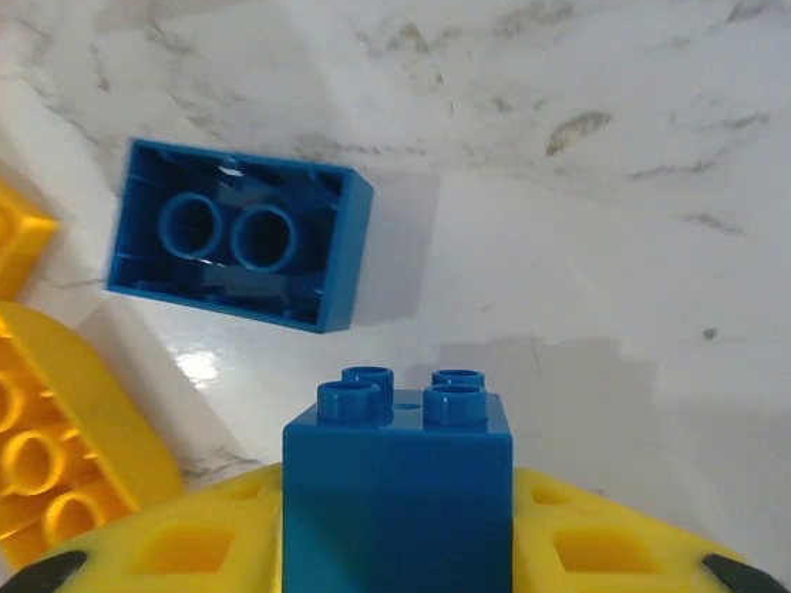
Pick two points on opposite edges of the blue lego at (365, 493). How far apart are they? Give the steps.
True size ≈ 3.0 cm
Edges: (283, 493), (511, 493)
Apparent size = 511 − 283 = 228 px
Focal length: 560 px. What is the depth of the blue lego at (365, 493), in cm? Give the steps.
Depth = focal length × true size / apparent size = 560 × 3.0 / 228 = 7.4 cm
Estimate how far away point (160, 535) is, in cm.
6.8
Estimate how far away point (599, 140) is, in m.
0.118
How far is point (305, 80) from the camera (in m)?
0.131
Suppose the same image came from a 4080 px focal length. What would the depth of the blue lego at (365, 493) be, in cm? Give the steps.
Depth = focal length × true size / apparent size = 4080 × 3.0 / 228 = 53.7 cm
